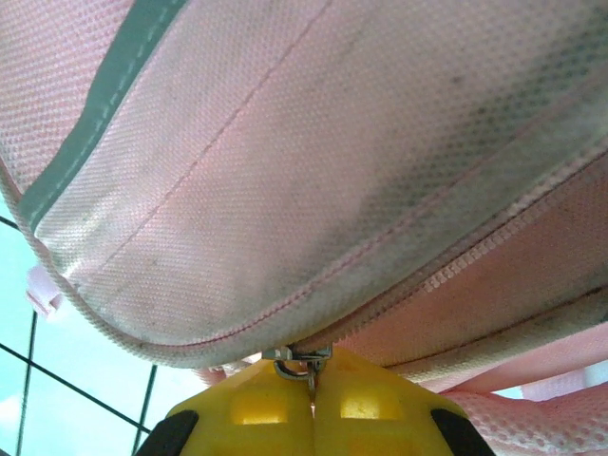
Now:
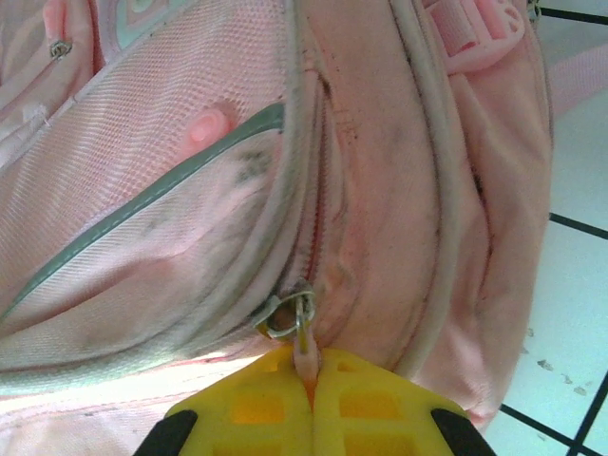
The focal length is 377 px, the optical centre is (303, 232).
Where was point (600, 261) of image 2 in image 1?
out of view
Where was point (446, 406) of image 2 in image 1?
on the gripper
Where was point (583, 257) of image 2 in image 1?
out of view
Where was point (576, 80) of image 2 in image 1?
out of view
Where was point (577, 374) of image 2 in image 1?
out of view
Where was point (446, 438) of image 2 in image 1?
on the gripper
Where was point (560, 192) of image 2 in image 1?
out of view
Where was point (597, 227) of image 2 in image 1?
out of view
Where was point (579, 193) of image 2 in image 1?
out of view
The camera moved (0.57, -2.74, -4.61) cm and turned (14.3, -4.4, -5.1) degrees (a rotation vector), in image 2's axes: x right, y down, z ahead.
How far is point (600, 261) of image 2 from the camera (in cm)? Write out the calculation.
Match in image 1: out of view, so can't triangulate
Estimated depth ≈ 18.1 cm
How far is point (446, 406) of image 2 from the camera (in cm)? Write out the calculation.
Match in image 1: it moves with the camera, so can't triangulate
Estimated depth ≈ 6.4 cm
